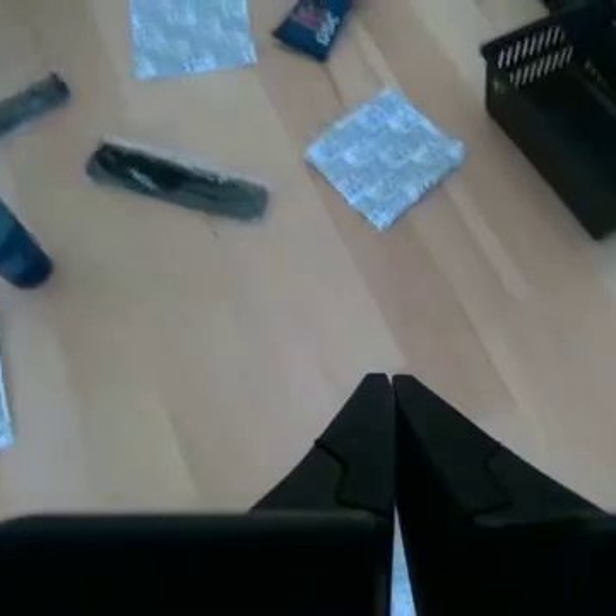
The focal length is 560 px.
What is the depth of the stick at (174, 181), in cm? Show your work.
Real size ≈ 12.8 cm
Edges: (89, 157), (265, 208)
Size in the image = √((265 - 89)² + (208 - 157)²) = 183 px
Distance = focal length × real size / size in the image = 560 × 12.8 / 183 = 39.2 cm
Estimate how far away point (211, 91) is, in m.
0.409
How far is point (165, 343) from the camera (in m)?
0.338
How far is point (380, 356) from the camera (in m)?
0.338
